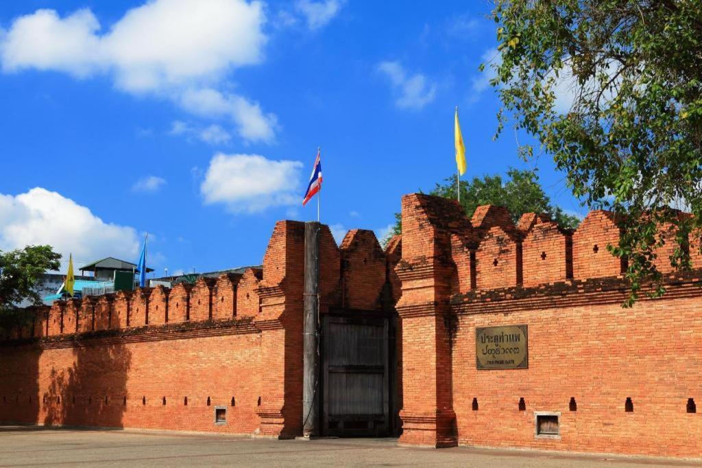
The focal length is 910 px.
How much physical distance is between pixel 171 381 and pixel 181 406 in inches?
35.0

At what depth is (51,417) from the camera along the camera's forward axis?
105 ft

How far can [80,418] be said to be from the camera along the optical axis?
1191 inches

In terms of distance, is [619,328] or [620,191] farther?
[619,328]

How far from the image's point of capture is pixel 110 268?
68062 millimetres

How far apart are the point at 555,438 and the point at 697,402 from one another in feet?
9.57

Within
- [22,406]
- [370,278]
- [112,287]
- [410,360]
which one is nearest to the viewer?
[410,360]

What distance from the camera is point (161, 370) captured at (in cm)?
2622

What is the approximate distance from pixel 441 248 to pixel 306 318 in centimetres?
454

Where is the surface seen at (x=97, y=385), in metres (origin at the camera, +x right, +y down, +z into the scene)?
(-8.19, 4.88, 29.28)

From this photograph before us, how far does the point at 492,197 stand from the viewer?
1903 inches

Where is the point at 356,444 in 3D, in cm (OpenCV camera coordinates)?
(13, 454, 1956)

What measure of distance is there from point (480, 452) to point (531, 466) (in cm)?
288

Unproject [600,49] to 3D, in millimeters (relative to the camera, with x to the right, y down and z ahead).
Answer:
(3861, -2852, 14039)

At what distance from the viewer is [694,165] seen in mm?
12477

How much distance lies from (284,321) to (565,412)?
7654 mm

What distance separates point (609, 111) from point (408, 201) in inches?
256

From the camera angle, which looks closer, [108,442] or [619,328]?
[619,328]

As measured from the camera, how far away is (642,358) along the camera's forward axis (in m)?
15.1

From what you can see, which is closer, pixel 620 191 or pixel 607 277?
pixel 620 191

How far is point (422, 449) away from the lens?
1766 cm

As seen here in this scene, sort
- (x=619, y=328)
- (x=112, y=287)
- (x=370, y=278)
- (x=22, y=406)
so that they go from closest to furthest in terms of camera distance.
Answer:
(x=619, y=328) < (x=370, y=278) < (x=22, y=406) < (x=112, y=287)

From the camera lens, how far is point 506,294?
1741 centimetres
